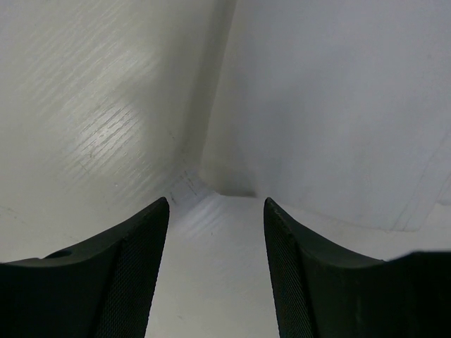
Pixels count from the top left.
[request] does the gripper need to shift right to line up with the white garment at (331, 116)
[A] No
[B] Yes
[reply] B
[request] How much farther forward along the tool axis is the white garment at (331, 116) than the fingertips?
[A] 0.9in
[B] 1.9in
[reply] B
